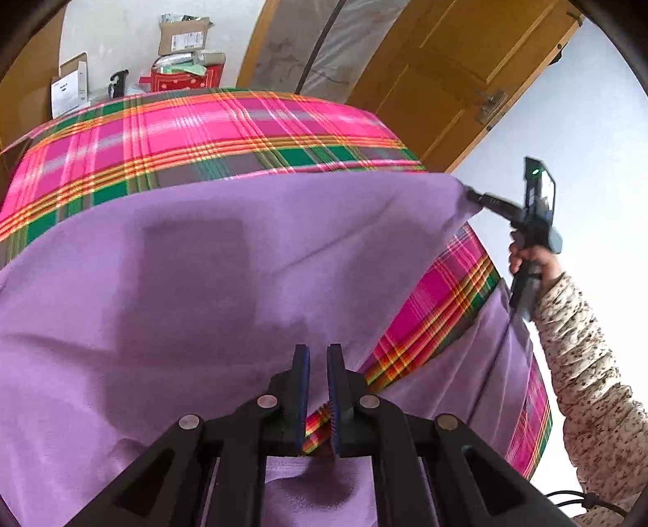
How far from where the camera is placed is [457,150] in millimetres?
892

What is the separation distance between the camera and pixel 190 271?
0.14 metres

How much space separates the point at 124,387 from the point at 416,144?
1.33 metres

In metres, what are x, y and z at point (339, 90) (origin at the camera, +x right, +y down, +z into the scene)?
(0.115, -1.254, 1.521)

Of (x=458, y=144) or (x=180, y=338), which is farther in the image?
(x=458, y=144)

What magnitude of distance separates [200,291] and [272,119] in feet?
0.92

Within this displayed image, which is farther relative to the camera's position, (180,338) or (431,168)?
(431,168)

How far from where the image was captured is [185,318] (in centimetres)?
12.3

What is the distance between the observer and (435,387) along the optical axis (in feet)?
0.59

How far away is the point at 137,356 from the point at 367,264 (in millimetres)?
174

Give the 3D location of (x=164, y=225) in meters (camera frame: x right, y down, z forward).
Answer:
(-0.106, -0.027, 0.145)

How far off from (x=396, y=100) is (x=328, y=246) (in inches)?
55.54

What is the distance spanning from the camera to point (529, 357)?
0.924ft

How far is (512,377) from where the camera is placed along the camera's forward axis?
9.36 inches

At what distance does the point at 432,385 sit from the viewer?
181mm

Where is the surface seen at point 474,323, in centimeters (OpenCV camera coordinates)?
(17.4, 6.6, 24.9)

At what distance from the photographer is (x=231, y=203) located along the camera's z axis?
0.17 m

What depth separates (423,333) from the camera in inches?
8.46

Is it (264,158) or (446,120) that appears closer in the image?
(264,158)

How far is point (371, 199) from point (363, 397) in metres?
0.19

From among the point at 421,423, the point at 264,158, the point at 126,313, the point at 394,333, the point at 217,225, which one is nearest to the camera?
the point at 421,423

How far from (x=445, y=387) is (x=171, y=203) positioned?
0.862 feet

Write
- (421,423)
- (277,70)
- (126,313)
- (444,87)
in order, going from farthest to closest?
(277,70), (444,87), (126,313), (421,423)
